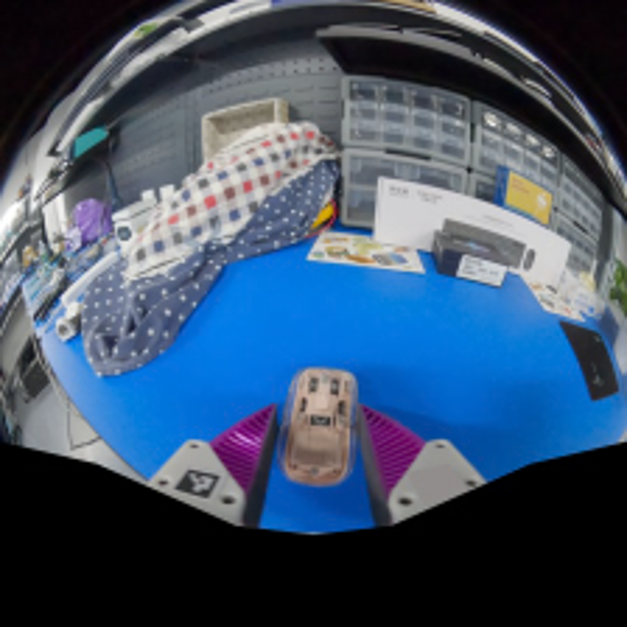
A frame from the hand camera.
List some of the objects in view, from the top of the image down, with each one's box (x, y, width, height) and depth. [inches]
- beige storage basket: [202, 98, 86, 64]; 22.5 in
- clear plastic drawer cabinet: [341, 148, 126, 79]; 18.3 in
- polka dot cloth: [81, 160, 258, 215]; 10.3 in
- clear plastic drawer cabinet: [467, 174, 28, 28]; 15.4 in
- white product box: [375, 176, 196, 112]; 17.0 in
- black rectangular box: [431, 232, 78, 54]; 14.0 in

